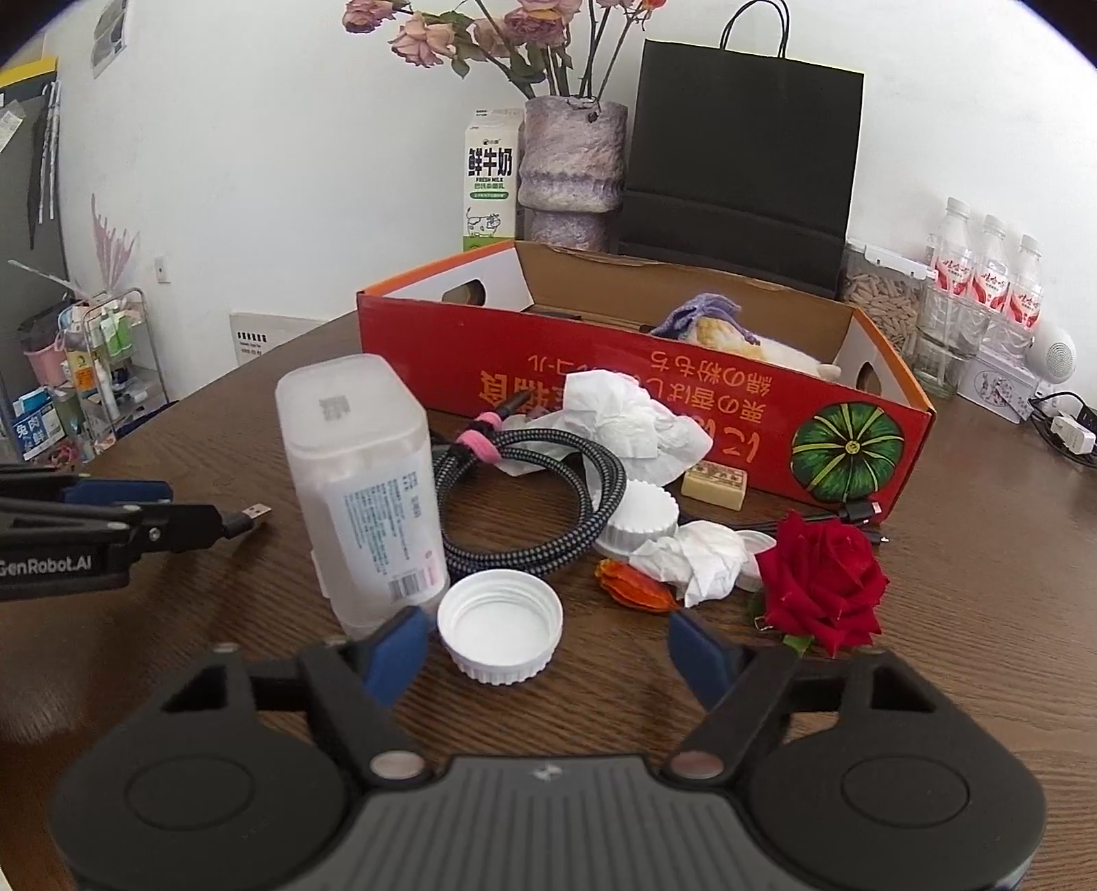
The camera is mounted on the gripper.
Operator: how wide would u say the white lid at <500, 620> is
Report lengths in metres. Leave out the unit.
Robot: 0.04
Operator: Please give distance of the red cardboard box at <481, 326> from the white lid at <500, 620>. Report lengths in metres. Leave out the unit.
Robot: 0.16
Operator: Farther one, the red cardboard box or the red rose at <824, 580>?
Robot: red cardboard box
